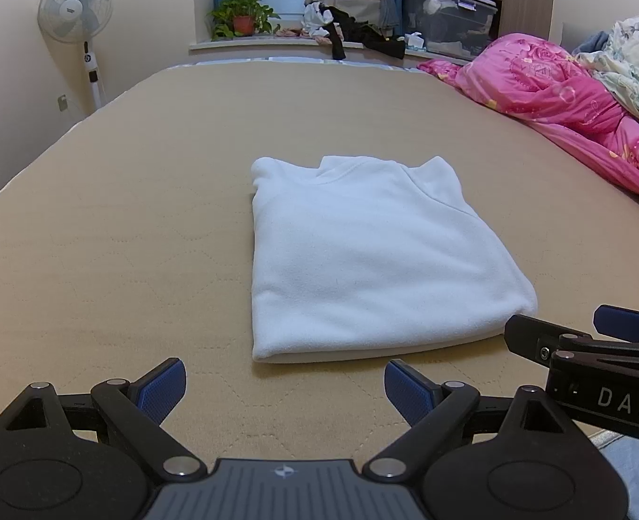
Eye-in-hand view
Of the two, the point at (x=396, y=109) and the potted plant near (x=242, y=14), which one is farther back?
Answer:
The potted plant near (x=242, y=14) lies farther out.
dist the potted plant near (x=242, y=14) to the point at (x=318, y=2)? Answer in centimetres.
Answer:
~49.1 centimetres
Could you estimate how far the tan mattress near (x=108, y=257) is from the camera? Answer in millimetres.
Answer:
It's about 311 millimetres away.
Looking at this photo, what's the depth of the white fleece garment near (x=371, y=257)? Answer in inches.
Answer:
Looks like 11.2 inches.
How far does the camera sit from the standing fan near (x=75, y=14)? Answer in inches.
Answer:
Roughly 42.6 inches.
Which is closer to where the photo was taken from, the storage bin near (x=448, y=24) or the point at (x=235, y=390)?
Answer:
Pretty sure it's the point at (x=235, y=390).
